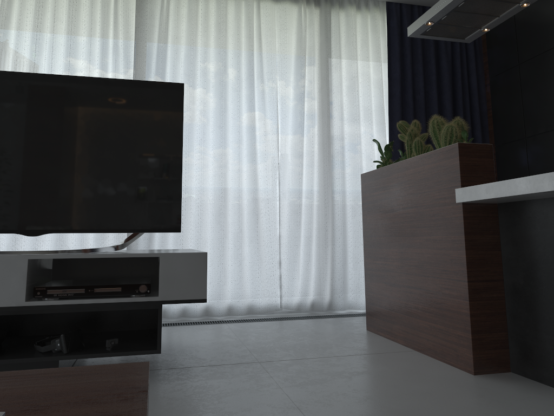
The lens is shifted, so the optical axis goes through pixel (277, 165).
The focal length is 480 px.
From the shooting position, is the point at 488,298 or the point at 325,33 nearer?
the point at 488,298

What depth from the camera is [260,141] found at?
3723 mm

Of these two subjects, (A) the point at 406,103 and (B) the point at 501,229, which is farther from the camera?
(A) the point at 406,103

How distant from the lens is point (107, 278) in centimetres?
230

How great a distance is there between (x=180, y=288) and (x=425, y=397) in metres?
1.00

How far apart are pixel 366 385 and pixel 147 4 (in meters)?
3.07

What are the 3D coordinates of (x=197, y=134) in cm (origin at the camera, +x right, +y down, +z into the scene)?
(-60, -23, 362)

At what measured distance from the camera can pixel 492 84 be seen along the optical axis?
163 inches

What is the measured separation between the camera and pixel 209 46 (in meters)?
3.74

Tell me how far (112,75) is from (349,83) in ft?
6.14

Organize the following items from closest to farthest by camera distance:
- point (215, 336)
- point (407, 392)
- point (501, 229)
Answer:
point (407, 392)
point (501, 229)
point (215, 336)

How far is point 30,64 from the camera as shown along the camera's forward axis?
337 cm

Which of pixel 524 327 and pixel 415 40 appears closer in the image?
pixel 524 327

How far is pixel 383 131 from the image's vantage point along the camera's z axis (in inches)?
155

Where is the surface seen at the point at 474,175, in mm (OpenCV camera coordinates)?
(860, 43, 2085)

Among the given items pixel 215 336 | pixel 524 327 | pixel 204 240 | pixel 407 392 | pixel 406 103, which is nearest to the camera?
pixel 407 392

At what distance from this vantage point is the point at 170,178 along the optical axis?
2190 millimetres

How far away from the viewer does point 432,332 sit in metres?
2.24

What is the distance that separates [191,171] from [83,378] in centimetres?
283

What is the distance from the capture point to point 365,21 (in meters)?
4.08

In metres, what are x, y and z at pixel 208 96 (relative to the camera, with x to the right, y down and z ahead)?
(-0.53, -0.53, 3.67)

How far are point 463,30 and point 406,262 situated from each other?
1.47 metres

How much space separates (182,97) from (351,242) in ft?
6.81
